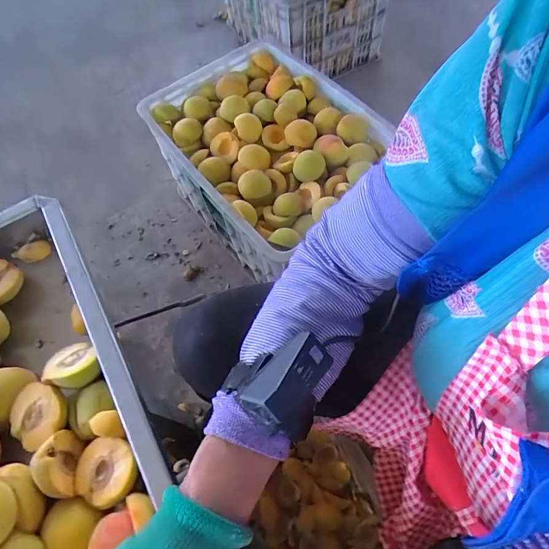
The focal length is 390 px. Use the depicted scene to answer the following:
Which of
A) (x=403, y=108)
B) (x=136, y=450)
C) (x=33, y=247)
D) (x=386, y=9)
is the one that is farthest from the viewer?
(x=403, y=108)

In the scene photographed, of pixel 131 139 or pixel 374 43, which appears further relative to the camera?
pixel 374 43

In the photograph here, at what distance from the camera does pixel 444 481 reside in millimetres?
358

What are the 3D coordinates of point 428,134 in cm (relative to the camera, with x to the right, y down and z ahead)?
(9.6, -8.7, 24.1)

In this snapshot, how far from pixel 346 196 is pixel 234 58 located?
76.6 cm

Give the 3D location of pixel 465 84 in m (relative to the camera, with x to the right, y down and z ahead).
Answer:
(0.110, -0.110, 0.224)

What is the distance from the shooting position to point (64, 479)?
0.350 meters

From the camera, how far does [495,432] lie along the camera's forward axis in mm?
210

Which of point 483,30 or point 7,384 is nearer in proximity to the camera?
point 483,30

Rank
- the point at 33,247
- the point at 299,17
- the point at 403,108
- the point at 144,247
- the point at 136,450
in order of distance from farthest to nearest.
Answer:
the point at 403,108, the point at 299,17, the point at 144,247, the point at 33,247, the point at 136,450

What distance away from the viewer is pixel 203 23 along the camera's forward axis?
1557 mm

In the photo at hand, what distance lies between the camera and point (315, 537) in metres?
0.515

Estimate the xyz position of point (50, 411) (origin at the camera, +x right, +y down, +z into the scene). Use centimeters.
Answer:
(-22.2, 13.6, 38.4)

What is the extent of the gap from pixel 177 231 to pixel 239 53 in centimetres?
46.5

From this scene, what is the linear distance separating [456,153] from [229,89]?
2.628 feet

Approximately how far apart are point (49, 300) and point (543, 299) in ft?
1.709

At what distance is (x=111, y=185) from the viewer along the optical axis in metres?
1.240

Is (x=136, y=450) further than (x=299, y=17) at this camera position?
No

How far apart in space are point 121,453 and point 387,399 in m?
0.258

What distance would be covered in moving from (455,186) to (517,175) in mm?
35

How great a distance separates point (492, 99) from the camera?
0.681 feet

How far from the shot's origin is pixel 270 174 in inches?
30.42

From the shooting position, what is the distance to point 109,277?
988mm
